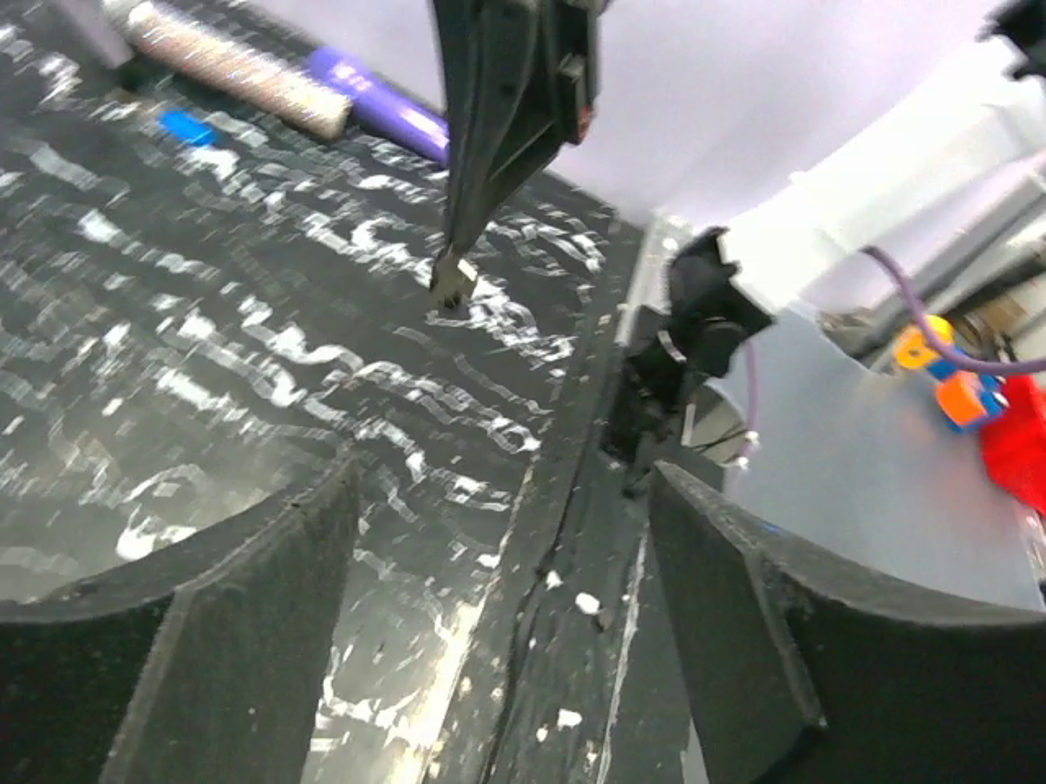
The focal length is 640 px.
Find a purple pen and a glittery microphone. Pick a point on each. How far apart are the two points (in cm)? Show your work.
Purple pen: at (401, 121), depth ~ 63.4 cm
Glittery microphone: at (165, 33), depth ~ 56.0 cm
Offset across the image ~ 20.2 cm
Depth offset = 63.4 - 56.0 = 7.4 cm
Distance = sqrt(offset across the image**2 + depth offset**2) = sqrt(20.2**2 + 7.4**2) = 21.5 cm
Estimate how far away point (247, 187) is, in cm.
53.4
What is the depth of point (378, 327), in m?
0.502
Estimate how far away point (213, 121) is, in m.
0.565
